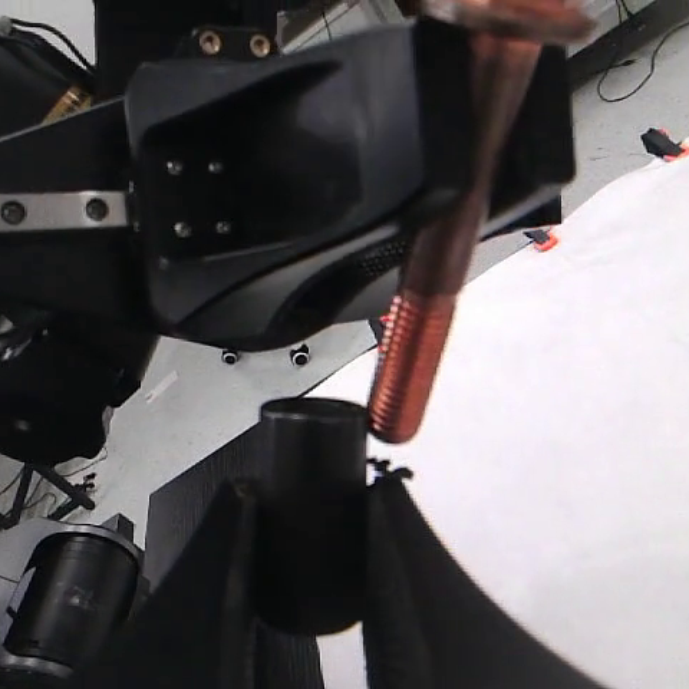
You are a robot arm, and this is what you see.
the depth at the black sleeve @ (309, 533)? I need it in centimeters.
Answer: 10.3 centimeters
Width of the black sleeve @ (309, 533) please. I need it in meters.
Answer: 0.016 meters
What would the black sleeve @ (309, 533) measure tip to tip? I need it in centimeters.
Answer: 3.4 centimeters
